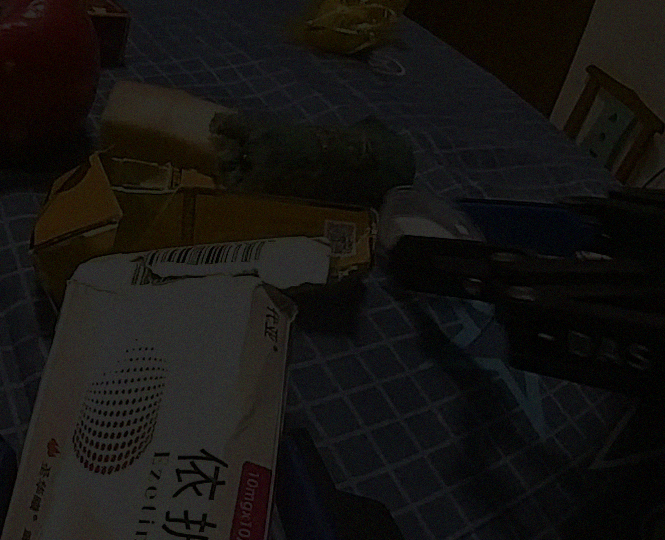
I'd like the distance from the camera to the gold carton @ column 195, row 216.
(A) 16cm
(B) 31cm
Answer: (A)
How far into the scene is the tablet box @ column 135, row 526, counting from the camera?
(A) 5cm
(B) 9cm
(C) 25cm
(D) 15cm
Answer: (B)
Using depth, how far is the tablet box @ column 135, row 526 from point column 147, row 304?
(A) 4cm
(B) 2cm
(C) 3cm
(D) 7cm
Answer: (A)
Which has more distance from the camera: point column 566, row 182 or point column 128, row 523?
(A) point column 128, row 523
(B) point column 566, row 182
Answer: (B)
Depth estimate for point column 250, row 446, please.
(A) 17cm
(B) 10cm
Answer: (B)
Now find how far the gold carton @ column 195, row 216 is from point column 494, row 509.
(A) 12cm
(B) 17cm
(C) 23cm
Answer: (A)
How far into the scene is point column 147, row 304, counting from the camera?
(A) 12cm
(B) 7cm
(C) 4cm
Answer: (A)
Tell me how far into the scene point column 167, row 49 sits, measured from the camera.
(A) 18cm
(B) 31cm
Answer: (B)
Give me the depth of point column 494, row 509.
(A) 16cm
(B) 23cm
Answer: (A)
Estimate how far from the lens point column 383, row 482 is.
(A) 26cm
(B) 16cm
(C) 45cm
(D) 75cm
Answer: (B)
